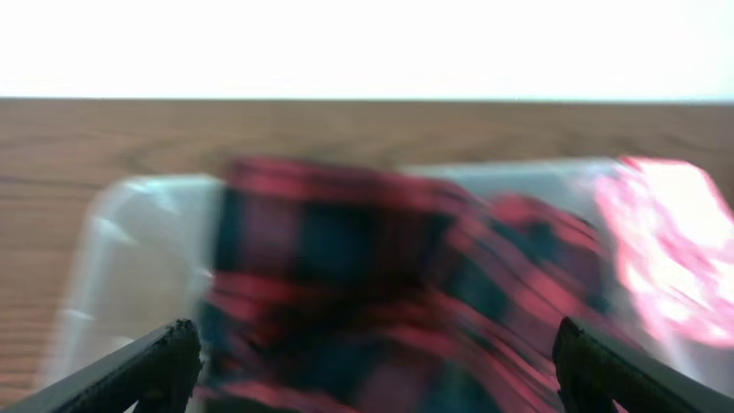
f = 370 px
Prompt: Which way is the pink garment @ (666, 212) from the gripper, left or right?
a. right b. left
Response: a.

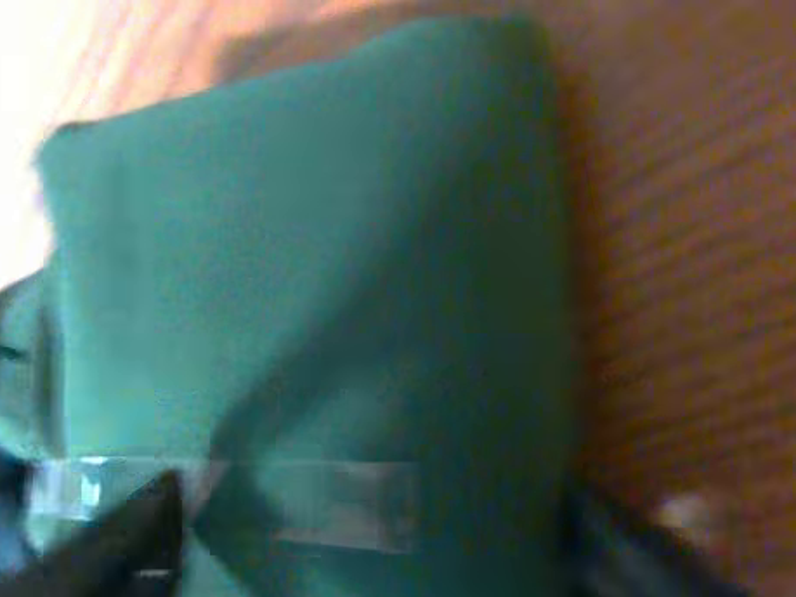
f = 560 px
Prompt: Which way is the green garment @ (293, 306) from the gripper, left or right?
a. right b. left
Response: b.

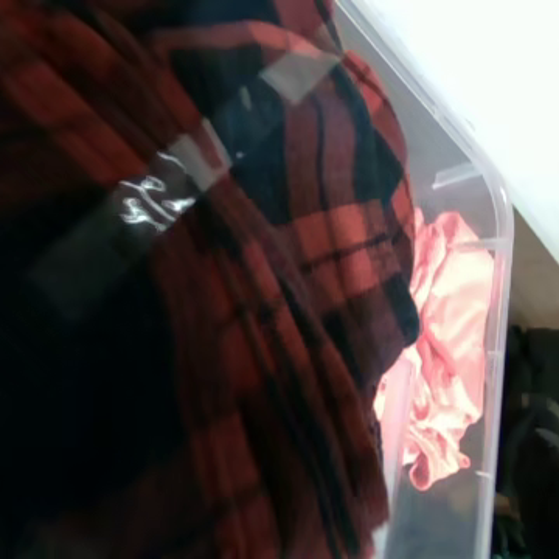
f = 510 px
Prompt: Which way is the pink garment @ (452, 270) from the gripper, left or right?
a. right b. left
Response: a.

